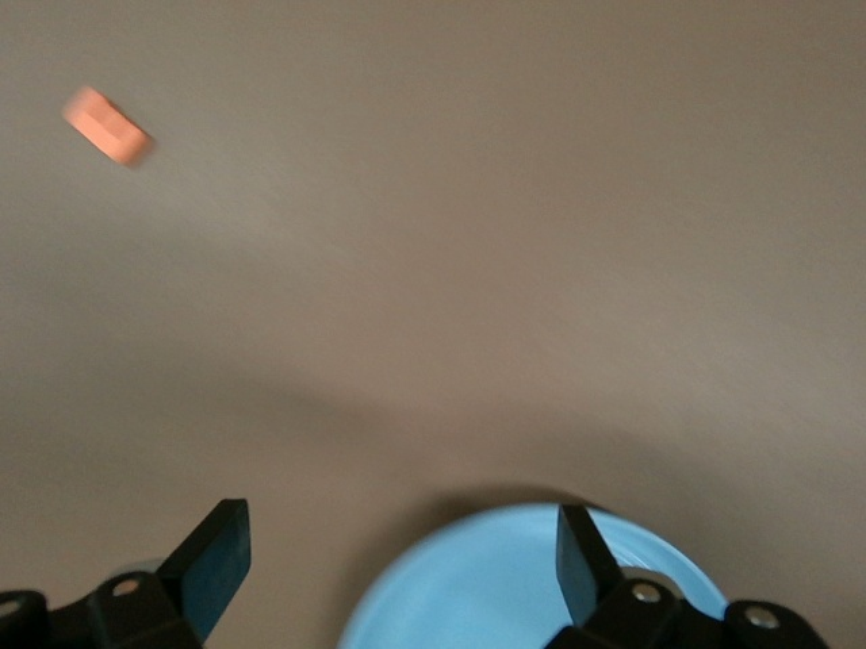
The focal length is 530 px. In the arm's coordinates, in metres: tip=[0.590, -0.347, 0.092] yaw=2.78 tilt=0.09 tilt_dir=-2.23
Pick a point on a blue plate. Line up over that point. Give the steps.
Blue plate: at (476, 587)
Spot straight below the gripper: (412, 454)
Error right in the picture ≈ 0.031 m
Error up in the picture ≈ -0.065 m
Picture right, in the arm's axes = (cos(yaw), sin(yaw)) = (cos(2.78), sin(2.78)) = (-0.935, 0.354)
Picture up, in the arm's axes = (-sin(yaw), cos(yaw)) = (-0.354, -0.935)
Move = error right * picture right + error up * picture up = 0.031 * (-0.935, 0.354) + (-0.065) * (-0.354, -0.935) = (-0.006, 0.072) m
Target = tip + move = (0.590, -0.347) + (-0.006, 0.072) = (0.584, -0.275) m
Distance to move = sqrt((-0.006)^2 + 0.072^2) = 0.072 m
Lined up to begin with (within 0.02 m)? 0.072 >= 0.02, so no
